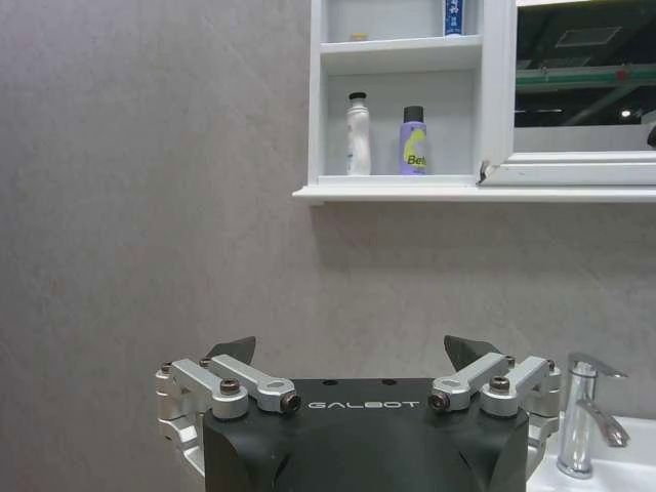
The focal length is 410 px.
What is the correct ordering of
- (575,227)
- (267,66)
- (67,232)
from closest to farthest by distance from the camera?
1. (575,227)
2. (267,66)
3. (67,232)

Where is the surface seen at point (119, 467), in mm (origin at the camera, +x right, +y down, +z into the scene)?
(-460, 473, 875)

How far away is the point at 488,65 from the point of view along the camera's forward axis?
609mm

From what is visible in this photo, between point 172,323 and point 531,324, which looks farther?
point 172,323

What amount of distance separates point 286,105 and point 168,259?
0.397m

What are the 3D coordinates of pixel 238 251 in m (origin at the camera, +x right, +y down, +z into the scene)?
(-0.183, -0.001, 0.809)

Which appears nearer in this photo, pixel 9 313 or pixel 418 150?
pixel 418 150

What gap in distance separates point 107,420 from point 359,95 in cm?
85.6

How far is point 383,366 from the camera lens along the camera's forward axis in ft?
2.506

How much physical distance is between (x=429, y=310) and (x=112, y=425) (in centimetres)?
72.7

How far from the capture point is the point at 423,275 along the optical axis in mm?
744

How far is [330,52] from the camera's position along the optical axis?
67.0 centimetres

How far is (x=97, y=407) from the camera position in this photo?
880mm

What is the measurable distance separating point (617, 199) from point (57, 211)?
106.4cm

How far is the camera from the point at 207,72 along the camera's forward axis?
0.808 meters

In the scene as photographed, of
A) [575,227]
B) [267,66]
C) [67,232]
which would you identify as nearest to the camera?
[575,227]

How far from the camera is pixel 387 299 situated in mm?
758

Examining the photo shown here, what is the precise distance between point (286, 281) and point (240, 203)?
0.595 ft

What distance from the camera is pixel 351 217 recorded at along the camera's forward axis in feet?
2.509

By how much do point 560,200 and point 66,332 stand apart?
3.305ft

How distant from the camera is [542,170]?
598mm

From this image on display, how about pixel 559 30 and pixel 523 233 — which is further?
pixel 523 233

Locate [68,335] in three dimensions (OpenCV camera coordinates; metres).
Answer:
(-0.579, 0.185, 0.886)
